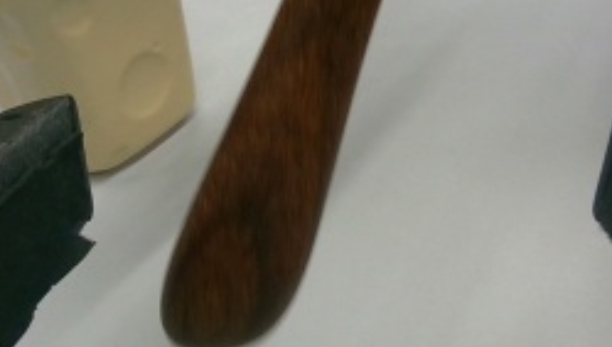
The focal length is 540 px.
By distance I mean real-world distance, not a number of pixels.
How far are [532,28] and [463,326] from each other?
0.805 ft

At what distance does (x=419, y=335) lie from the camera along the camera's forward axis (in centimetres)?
20.8

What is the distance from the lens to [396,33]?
1.210 feet

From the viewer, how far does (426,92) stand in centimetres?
31.9

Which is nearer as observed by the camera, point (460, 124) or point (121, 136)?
point (121, 136)

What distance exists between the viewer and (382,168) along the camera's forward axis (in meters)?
0.273

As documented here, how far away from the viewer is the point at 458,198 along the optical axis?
0.257 metres

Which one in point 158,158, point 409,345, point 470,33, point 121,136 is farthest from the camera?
point 470,33

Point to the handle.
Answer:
(276,148)

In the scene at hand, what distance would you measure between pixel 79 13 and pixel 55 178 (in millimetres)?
165

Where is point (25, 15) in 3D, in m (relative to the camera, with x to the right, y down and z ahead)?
(-0.109, -0.061, 0.203)

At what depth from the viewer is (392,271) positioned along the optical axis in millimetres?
229

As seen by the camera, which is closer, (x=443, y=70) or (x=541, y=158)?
(x=541, y=158)

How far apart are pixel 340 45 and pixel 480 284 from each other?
15.6cm

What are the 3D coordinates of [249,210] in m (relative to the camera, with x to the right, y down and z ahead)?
(-0.011, 0.007, 0.101)

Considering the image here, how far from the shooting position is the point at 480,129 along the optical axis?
0.294m

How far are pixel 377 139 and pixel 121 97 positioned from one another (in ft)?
0.435

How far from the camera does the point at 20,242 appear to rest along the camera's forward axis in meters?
0.065
